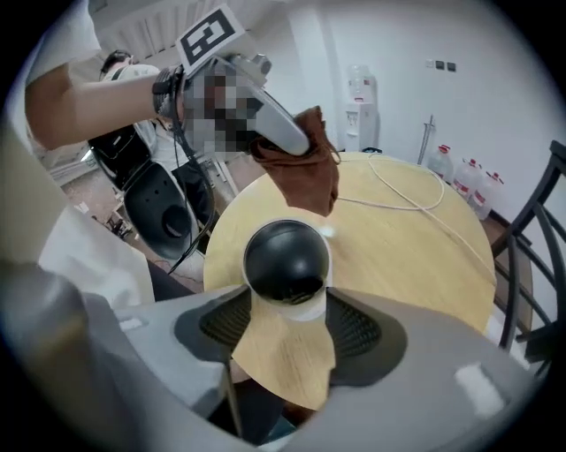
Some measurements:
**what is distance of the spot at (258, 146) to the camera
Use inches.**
4.9

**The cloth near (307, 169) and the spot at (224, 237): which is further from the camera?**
spot at (224, 237)

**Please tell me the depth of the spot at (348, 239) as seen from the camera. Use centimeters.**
18.4

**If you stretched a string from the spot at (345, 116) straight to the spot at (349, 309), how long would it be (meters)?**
1.974

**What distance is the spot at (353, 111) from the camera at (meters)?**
1.170

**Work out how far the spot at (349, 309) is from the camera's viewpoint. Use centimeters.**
6.1

